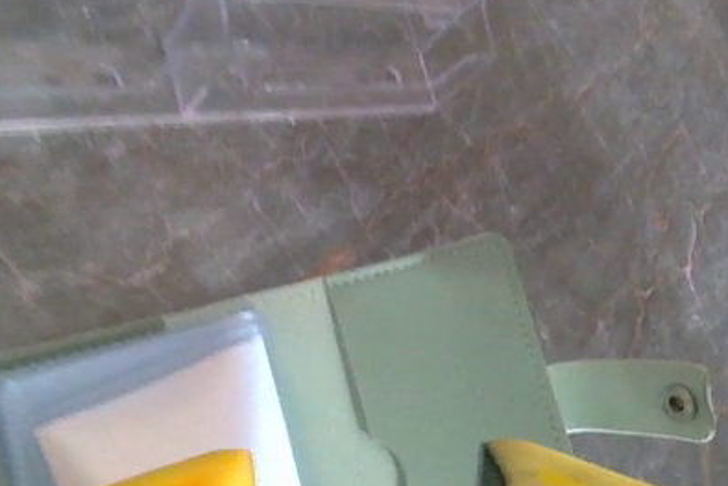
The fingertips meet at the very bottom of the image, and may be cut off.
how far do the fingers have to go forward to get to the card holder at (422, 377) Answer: 3.7 in.
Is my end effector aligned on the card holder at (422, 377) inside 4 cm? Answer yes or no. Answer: No.
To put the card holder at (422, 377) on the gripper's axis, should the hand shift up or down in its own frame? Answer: Down.
